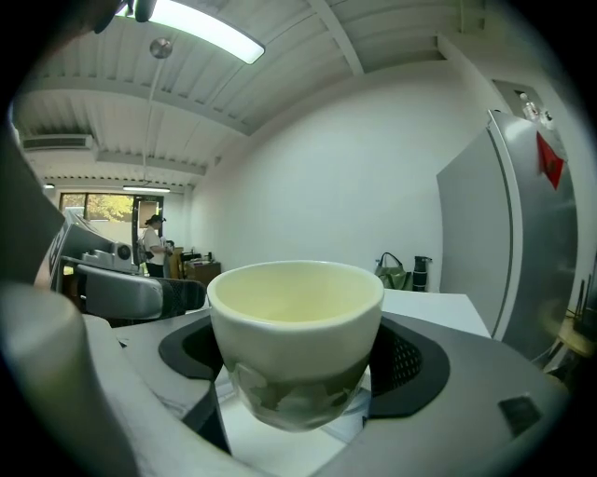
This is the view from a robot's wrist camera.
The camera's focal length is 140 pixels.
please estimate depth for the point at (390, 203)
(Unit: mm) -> 879 mm.
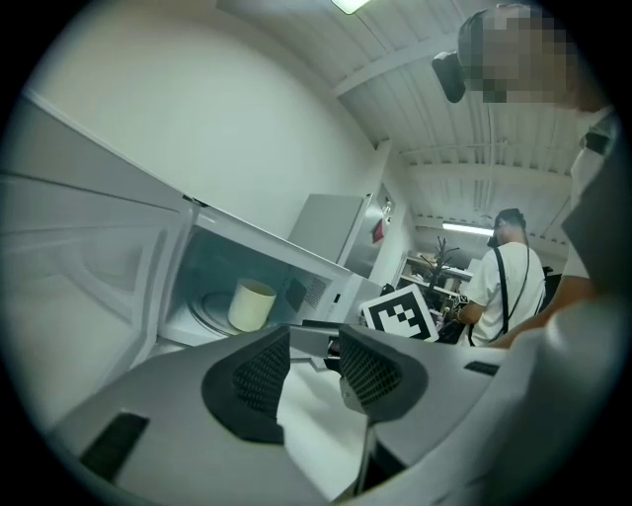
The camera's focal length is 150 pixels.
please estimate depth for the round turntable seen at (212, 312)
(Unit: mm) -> 280 mm.
